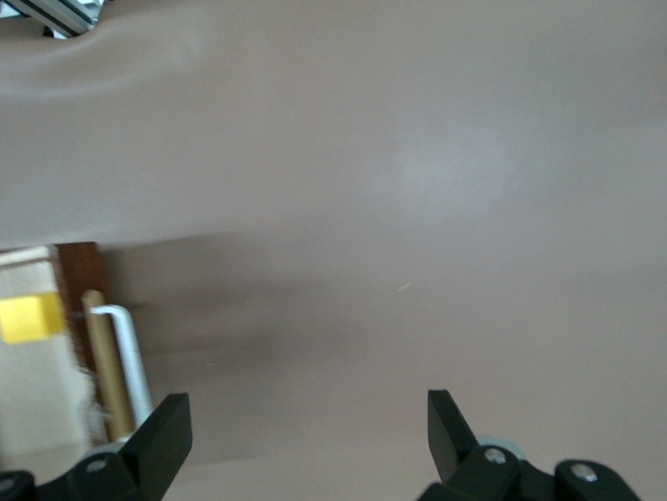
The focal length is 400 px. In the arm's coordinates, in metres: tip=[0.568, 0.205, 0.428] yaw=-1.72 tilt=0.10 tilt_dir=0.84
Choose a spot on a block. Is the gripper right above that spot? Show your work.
Block: pixel (32, 318)
Going straight down, the gripper lands at: (349, 274)
Error right in the image ≈ -0.349 m
Error up in the image ≈ -0.030 m
Image right, in the arm's axes = (cos(yaw), sin(yaw)) = (cos(-1.72), sin(-1.72)) = (-0.149, -0.989)
Image up, in the arm's axes = (-sin(yaw), cos(yaw)) = (0.989, -0.149)
Move = error right * image right + error up * image up = -0.349 * (-0.149, -0.989) + (-0.030) * (0.989, -0.149) = (0.022, 0.350) m
Goal = tip + move = (0.568, 0.205) + (0.022, 0.350) = (0.590, 0.555) m
Distance to move = sqrt(0.022^2 + 0.350^2) = 0.351 m
Lined up (within 0.02 m)? 0.351 >= 0.02, so no
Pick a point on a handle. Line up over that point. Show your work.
Handle: pixel (125, 355)
Going straight down, the gripper lands at: (349, 274)
Error right in the image ≈ -0.257 m
Error up in the image ≈ -0.078 m
Image right, in the arm's axes = (cos(yaw), sin(yaw)) = (cos(-1.72), sin(-1.72)) = (-0.149, -0.989)
Image up, in the arm's axes = (-sin(yaw), cos(yaw)) = (0.989, -0.149)
Move = error right * image right + error up * image up = -0.257 * (-0.149, -0.989) + (-0.078) * (0.989, -0.149) = (-0.039, 0.266) m
Goal = tip + move = (0.568, 0.205) + (-0.039, 0.266) = (0.529, 0.471) m
Distance to move = sqrt((-0.039)^2 + 0.266^2) = 0.269 m
Lined up before the move (within 0.02 m)? 0.269 >= 0.02, so no
